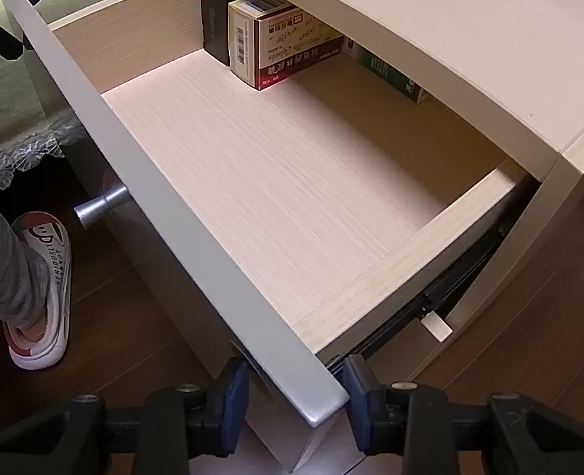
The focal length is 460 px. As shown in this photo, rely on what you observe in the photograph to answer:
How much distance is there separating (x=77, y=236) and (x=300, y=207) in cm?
51.8

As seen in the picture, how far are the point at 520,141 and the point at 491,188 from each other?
32 mm

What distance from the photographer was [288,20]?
37.2 centimetres

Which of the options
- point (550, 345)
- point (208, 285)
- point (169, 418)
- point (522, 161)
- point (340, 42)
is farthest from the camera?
point (550, 345)

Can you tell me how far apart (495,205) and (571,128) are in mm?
63

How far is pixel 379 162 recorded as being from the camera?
1.194 feet

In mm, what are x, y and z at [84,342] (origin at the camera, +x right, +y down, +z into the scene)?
(-303, 151, 614)

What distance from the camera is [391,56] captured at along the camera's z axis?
26.3 cm

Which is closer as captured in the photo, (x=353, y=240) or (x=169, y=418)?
(x=169, y=418)

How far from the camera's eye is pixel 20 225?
63.4 cm

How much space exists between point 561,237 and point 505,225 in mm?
621

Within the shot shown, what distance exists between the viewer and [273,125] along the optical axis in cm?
38.3

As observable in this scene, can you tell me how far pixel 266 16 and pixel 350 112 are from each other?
0.111m

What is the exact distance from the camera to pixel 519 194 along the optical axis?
25.1 cm

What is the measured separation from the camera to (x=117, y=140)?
0.509 ft

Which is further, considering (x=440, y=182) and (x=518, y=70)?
(x=440, y=182)

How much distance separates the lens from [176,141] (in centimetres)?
37.0

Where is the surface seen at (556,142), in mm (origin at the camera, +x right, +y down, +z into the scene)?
(136, -50, 207)

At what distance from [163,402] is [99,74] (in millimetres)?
386

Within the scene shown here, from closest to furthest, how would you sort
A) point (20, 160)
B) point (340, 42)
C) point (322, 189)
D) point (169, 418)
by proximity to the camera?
point (169, 418) < point (322, 189) < point (340, 42) < point (20, 160)

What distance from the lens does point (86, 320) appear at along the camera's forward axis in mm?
632

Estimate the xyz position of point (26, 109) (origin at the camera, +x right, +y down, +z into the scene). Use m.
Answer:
(-0.356, -0.174, 0.534)

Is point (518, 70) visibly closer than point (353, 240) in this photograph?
Yes
